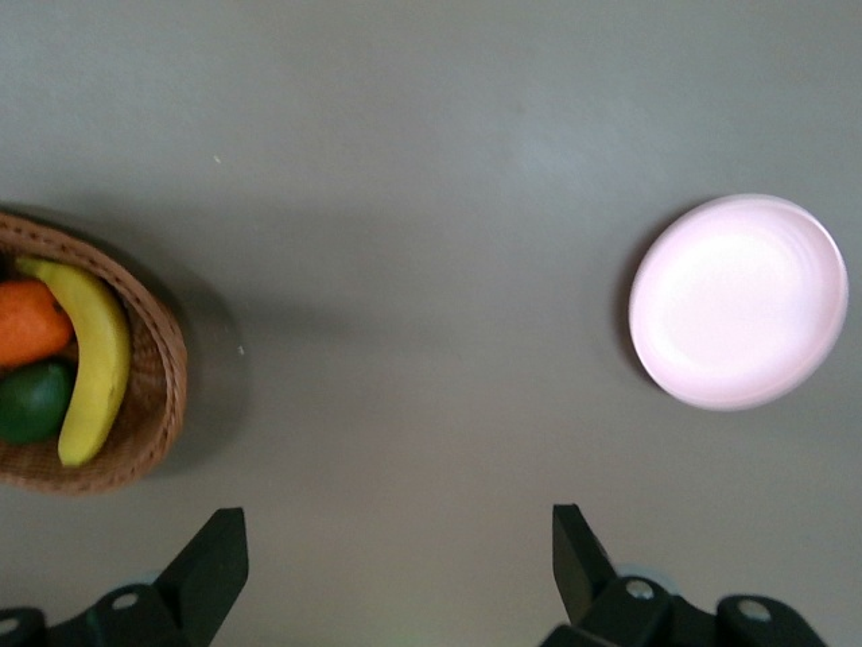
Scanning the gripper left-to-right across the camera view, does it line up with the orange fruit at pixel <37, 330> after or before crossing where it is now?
before
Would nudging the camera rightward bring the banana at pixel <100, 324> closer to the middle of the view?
no
